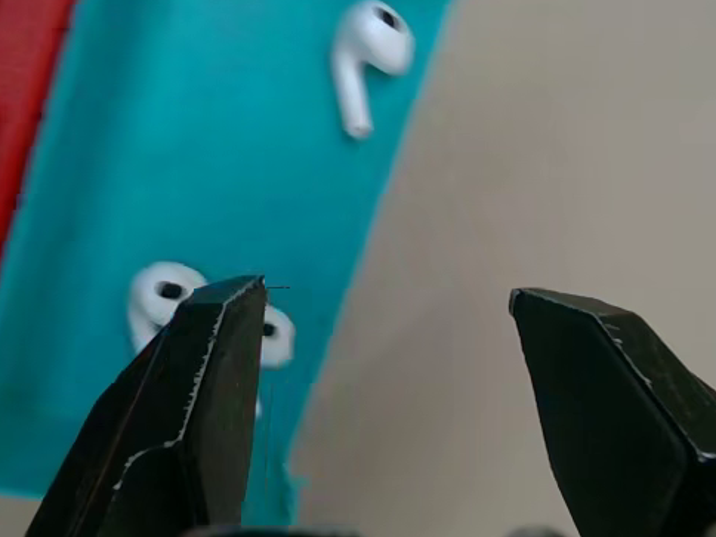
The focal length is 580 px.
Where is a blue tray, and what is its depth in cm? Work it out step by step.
Location: (193, 147)
Edges: (39, 143), (364, 239)
Apparent span = sqrt((364 - 39)**2 + (239 - 143)**2) = 339 px
Actual span ~ 7.7 cm
Distance from the camera = focal length * actual span / apparent span = 580 * 7.7 / 339 = 13.2 cm
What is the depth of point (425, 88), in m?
0.15
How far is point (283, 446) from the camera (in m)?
0.15
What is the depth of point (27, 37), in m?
0.12
